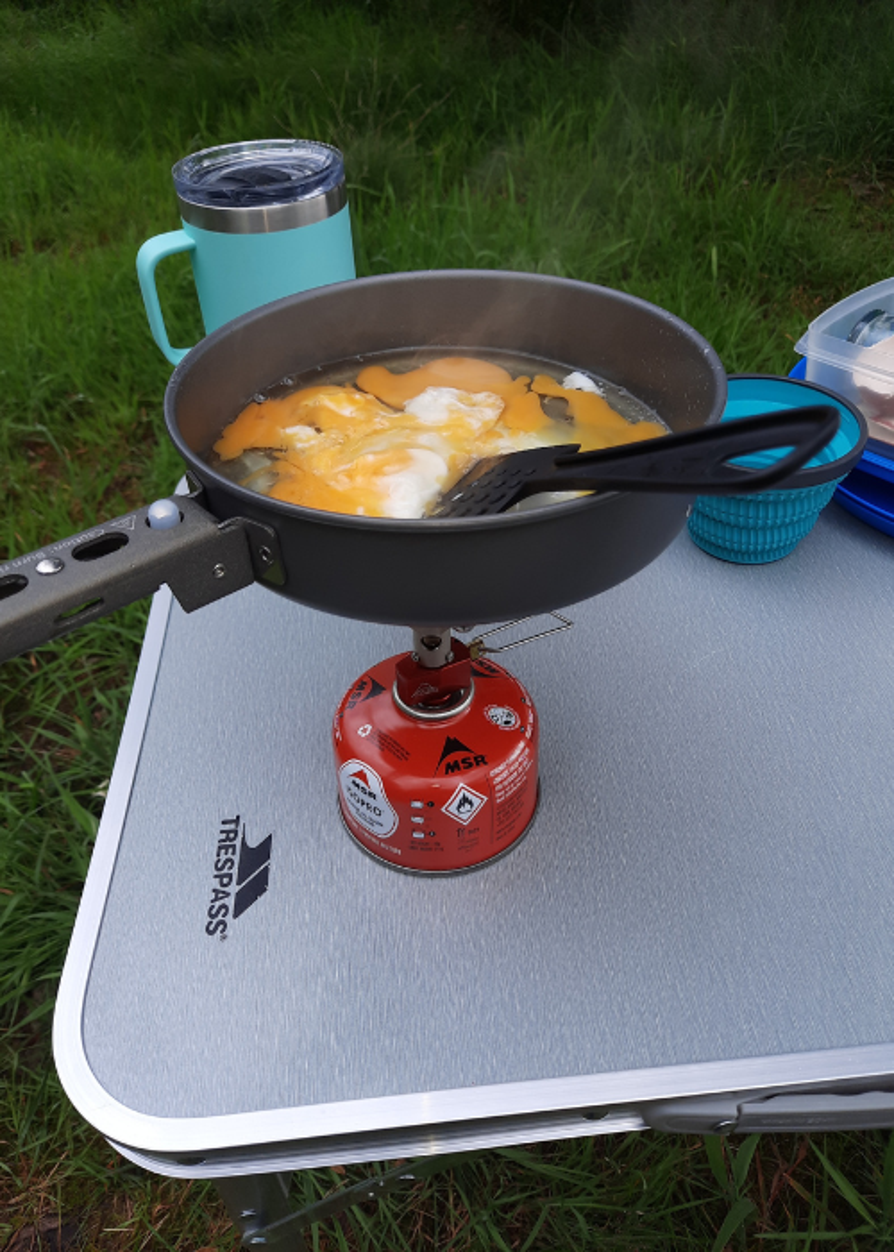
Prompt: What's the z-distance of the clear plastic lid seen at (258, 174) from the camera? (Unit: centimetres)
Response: About 69.6 cm

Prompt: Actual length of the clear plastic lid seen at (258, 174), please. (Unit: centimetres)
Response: About 9.8 cm

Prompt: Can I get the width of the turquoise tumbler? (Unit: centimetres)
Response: About 9.7 cm

